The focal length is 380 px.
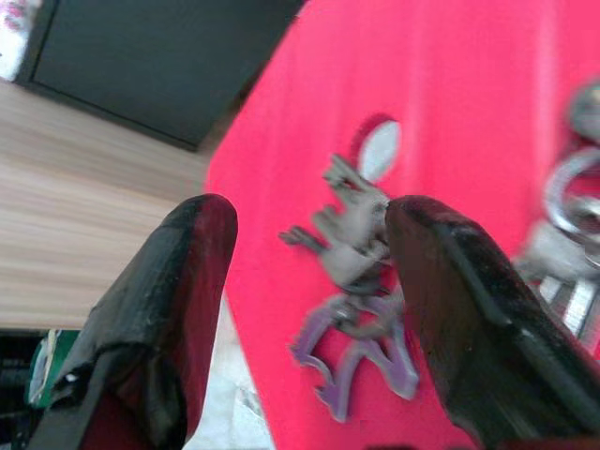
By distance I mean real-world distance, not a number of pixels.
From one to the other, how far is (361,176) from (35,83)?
0.708m

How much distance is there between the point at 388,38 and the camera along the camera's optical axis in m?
0.176

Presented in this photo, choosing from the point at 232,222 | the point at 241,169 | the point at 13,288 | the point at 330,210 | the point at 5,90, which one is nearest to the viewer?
the point at 232,222

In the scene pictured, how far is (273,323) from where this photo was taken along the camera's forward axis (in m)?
0.190

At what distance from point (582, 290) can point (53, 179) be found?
0.711m

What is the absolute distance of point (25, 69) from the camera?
622 mm

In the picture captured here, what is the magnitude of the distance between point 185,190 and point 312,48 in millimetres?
602

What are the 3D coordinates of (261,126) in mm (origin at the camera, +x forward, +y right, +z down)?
(252, -26, -64)

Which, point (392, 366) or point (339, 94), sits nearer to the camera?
point (392, 366)

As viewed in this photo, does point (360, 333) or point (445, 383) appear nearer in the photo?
point (445, 383)

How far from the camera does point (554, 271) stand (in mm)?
92

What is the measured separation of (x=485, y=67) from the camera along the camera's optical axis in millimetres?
134

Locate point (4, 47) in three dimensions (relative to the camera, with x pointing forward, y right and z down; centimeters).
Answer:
(59.6, -46.8, -27.7)

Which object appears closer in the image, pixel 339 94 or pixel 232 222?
pixel 232 222

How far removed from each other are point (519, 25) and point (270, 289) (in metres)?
0.153

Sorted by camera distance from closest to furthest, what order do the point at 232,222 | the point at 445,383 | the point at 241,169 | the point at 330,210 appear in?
the point at 445,383 < the point at 232,222 < the point at 330,210 < the point at 241,169

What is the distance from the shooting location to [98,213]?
704 mm

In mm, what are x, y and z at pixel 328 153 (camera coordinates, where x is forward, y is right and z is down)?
(193, 14, -35)

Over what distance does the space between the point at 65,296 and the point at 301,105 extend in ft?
2.866

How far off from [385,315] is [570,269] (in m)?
0.059

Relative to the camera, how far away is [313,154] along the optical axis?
20.2 centimetres

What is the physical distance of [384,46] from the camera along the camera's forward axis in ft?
0.583

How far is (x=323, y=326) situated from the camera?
159 mm
